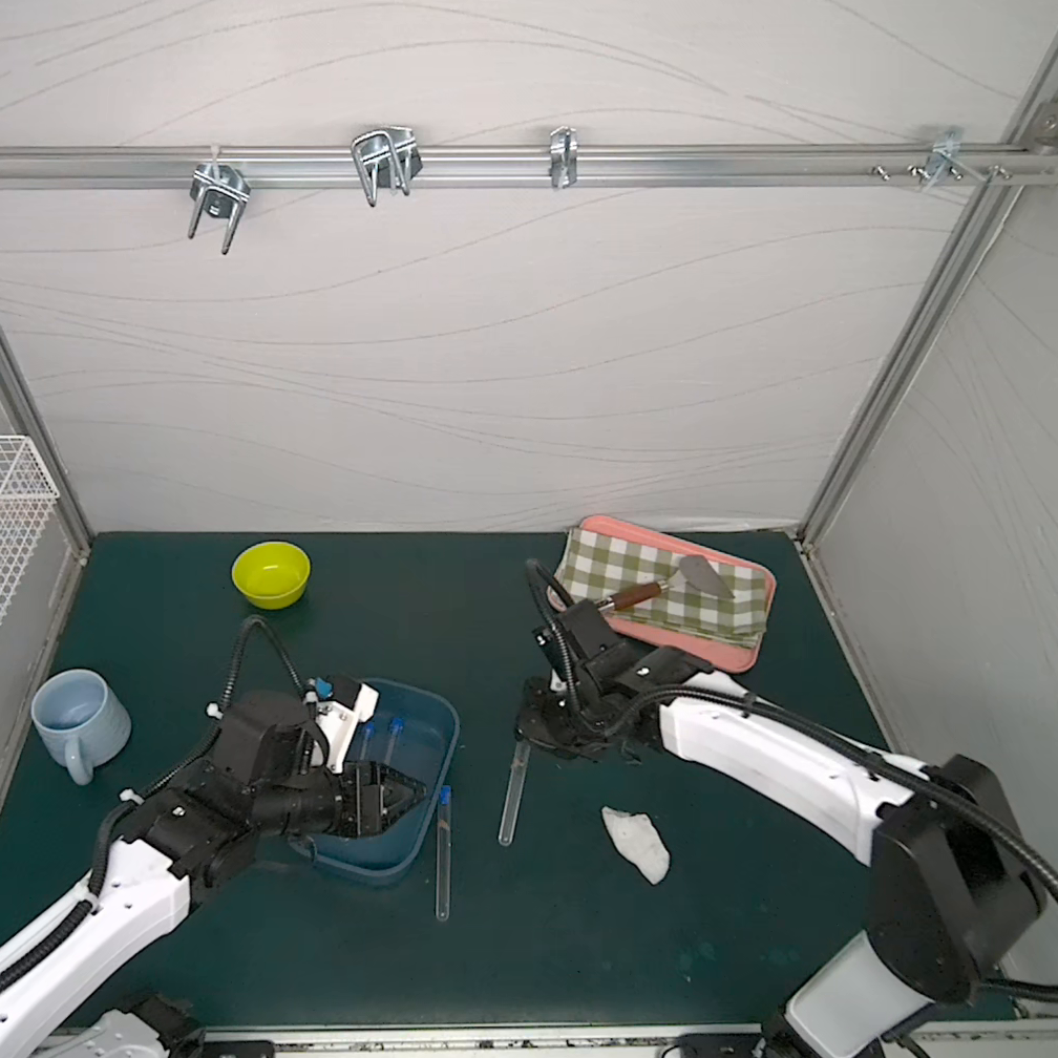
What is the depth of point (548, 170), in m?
0.797
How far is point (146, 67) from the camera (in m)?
0.771
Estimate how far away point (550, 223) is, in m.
0.890
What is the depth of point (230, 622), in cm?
113.0
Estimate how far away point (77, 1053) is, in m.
0.574
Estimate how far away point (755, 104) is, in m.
0.802
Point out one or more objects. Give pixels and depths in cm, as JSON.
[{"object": "metal U-bolt hook", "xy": [219, 189], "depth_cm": 81.6}, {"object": "green checkered cloth", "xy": [611, 564], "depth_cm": 119.9}, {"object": "metal clamp hook", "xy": [394, 151], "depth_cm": 77.0}, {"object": "uncapped clear test tube", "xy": [445, 838], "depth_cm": 90.9}, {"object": "small metal ring hook", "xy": [565, 161], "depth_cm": 79.5}, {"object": "spatula with wooden handle", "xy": [698, 570], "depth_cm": 118.6}]
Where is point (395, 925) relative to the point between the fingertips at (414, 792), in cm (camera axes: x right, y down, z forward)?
-2.2, 17.1, 9.4
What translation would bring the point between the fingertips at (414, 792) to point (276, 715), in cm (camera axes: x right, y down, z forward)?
-11.0, -9.8, -14.4
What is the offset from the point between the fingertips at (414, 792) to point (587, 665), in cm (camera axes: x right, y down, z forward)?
15.4, -13.3, -8.5
